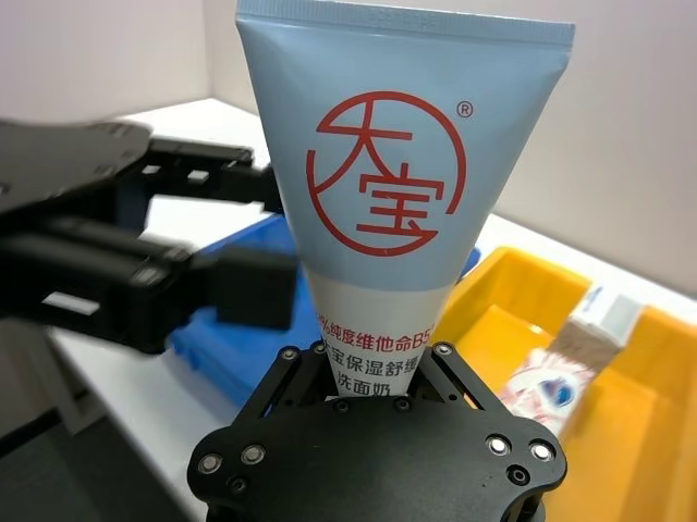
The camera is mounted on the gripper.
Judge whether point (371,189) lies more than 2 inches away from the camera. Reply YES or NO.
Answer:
YES
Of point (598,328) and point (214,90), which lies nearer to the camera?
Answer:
Point (598,328)
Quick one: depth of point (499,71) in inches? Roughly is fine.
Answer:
Approximately 3 inches
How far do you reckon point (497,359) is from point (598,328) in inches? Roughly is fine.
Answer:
Approximately 4 inches
